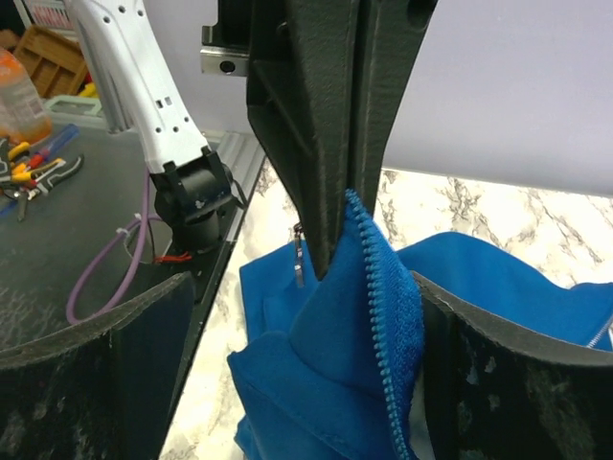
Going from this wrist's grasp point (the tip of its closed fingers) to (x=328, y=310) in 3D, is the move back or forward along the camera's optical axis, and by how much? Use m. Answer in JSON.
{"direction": "back", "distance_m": 0.043}

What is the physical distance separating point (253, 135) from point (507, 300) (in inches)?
21.31

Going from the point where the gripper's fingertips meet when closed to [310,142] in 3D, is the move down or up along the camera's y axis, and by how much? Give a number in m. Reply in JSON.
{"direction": "up", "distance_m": 0.045}

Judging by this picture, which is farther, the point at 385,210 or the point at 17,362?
the point at 385,210

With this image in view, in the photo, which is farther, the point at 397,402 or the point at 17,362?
the point at 397,402

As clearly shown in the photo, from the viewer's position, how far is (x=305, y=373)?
10.9cm

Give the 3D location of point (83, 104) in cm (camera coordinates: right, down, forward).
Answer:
(-47.5, -26.9, 78.2)

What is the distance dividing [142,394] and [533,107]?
0.714 metres

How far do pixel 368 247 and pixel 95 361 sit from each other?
7.1 cm

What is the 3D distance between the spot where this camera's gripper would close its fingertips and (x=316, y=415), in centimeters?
5.7

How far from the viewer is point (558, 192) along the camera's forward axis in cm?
66.7

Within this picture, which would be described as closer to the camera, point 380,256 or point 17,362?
point 17,362

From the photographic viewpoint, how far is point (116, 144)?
2.260 ft

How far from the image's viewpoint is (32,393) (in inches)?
2.53

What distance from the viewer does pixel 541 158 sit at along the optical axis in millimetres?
687

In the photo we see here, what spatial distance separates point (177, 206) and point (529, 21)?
0.552 meters

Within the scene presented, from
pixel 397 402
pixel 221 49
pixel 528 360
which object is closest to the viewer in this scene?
pixel 528 360

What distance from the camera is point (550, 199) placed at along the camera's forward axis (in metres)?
0.650

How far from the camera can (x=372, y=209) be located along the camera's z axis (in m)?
0.113

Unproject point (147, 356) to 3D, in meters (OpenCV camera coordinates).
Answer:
(-0.047, 0.036, 0.109)

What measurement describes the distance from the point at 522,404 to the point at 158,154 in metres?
0.406

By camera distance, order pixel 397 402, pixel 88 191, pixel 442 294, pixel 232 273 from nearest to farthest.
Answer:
1. pixel 397 402
2. pixel 442 294
3. pixel 232 273
4. pixel 88 191

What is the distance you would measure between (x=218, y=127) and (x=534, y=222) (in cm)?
59.2

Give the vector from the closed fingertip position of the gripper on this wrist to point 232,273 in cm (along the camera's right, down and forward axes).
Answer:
(-9.8, 3.5, 35.6)

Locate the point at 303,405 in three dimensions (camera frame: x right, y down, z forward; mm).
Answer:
(-2, 48, 104)

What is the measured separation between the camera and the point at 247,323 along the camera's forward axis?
1.464 ft

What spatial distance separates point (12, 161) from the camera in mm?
620
